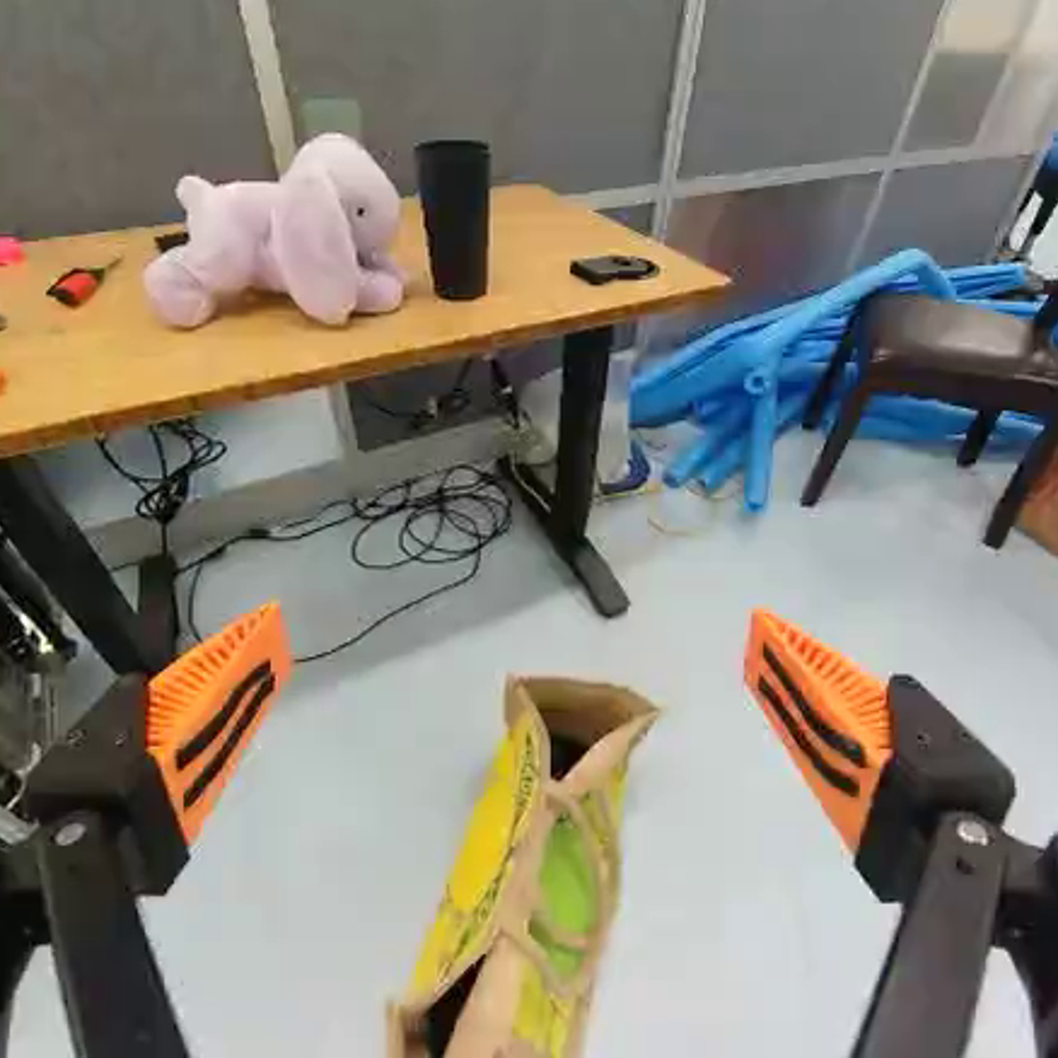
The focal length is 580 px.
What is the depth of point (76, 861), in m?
0.085
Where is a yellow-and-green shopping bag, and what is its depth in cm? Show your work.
Location: (571, 885)
Edge pixels: (456, 858), (617, 901)
Span in the image = sqrt((617 - 456)^2 + (901 - 858)^2) = 167 px
Real span ≈ 21.8 cm
Depth = focal length * real span / span in the image = 580 * 21.8 / 167 = 75.7 cm
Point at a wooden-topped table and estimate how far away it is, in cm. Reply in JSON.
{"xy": [83, 392], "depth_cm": 55.6}
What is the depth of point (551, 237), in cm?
92.1
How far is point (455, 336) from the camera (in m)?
0.655
